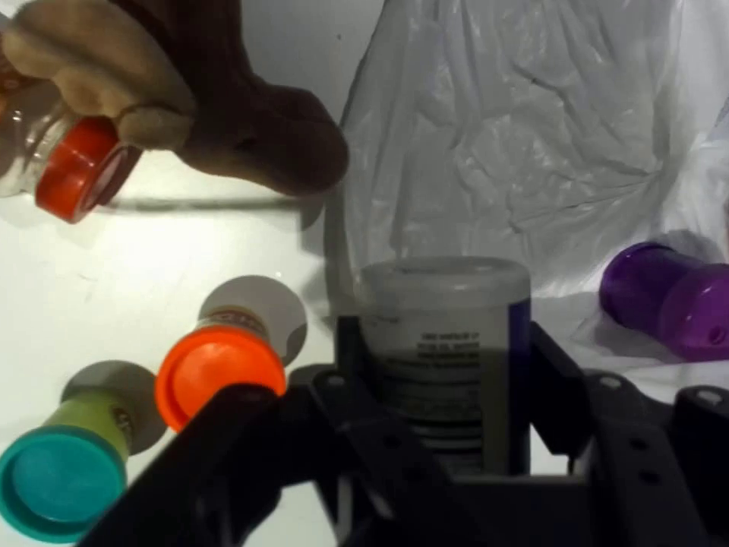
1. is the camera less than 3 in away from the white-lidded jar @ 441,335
Nope
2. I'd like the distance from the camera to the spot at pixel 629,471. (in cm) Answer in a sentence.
Looking through the camera, the spot at pixel 629,471 is about 9.1 cm away.
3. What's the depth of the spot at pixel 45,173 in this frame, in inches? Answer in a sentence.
The range from the camera to the spot at pixel 45,173 is 7.7 in.
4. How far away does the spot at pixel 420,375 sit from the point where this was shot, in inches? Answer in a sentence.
From the lens, the spot at pixel 420,375 is about 5.3 in away.
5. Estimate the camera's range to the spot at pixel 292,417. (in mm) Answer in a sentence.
Relative to the camera, the spot at pixel 292,417 sits at a depth of 119 mm.
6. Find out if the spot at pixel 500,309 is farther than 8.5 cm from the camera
Yep
